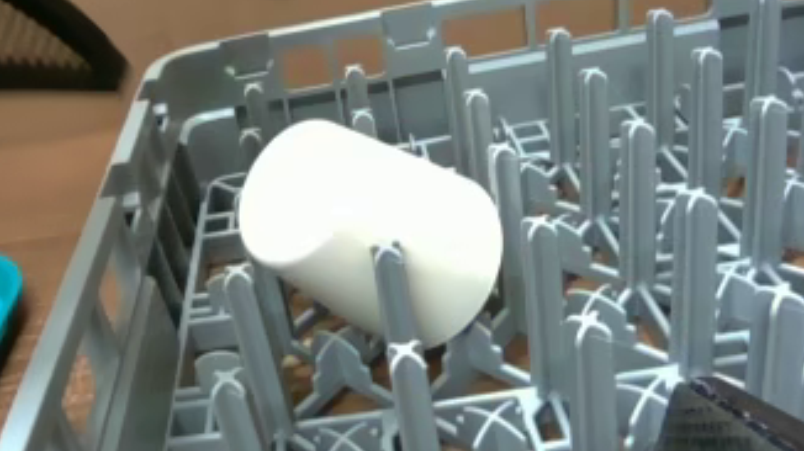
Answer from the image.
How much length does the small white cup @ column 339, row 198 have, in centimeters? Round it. Looks like 11 cm.
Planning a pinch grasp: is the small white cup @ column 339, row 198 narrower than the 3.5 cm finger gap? No.
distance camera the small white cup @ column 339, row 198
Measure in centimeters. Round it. Its depth is about 29 cm.
